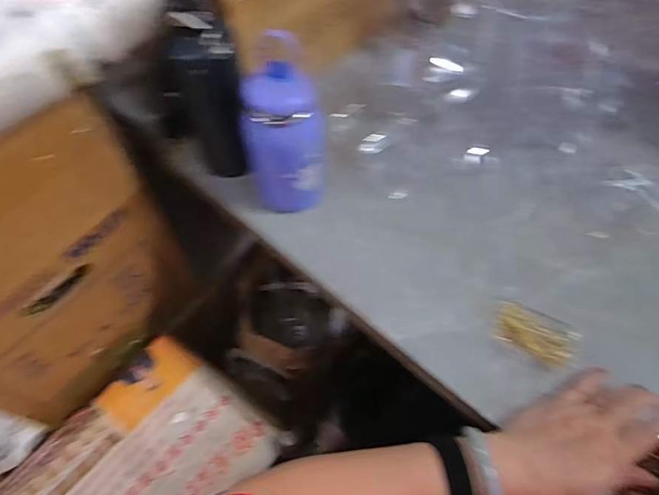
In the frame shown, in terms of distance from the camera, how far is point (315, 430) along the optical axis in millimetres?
1113

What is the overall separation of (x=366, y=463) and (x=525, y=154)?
15.91 inches

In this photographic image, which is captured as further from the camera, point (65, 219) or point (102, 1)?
point (65, 219)

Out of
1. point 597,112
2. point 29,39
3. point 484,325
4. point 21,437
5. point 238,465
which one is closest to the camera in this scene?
point 29,39

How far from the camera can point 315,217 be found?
544 mm

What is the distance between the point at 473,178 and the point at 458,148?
45 millimetres

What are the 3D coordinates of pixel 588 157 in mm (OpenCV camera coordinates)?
(299, -103, 550)

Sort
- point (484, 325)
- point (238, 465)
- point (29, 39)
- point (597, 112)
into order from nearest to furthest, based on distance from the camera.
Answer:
point (29, 39) < point (484, 325) < point (597, 112) < point (238, 465)

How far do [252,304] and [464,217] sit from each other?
17.21 inches

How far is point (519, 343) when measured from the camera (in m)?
0.453

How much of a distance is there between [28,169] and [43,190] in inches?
1.25

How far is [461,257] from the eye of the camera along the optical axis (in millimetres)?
499

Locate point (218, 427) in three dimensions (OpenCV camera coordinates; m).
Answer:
(-0.163, 0.263, 0.688)

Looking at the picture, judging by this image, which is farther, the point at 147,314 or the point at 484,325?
the point at 147,314

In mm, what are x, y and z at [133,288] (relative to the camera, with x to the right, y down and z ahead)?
(-286, 60, 693)

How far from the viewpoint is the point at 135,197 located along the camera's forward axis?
0.582 metres

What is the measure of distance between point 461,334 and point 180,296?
508 millimetres

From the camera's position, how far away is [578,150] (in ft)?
1.812

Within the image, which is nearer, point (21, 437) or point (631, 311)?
point (631, 311)

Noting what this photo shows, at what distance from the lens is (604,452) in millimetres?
364

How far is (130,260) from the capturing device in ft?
2.101

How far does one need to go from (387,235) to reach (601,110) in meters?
0.275

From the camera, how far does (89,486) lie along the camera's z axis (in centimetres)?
65.3
